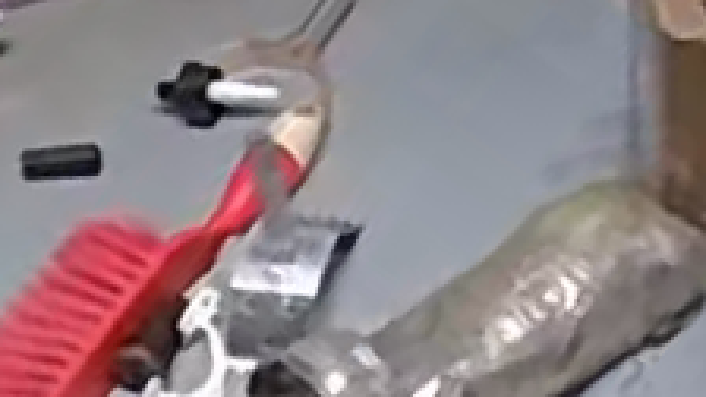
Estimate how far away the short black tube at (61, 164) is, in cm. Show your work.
Endpoints: (19, 165), (104, 160)
True span ≈ 4.7 cm
Span in pixels = sqrt((104 - 19)^2 + (165 - 160)^2) = 85 px
Focal length ≈ 1820 px
Depth = focal length * true span / span in pixels = 1820 * 4.7 / 85 = 100.6 cm
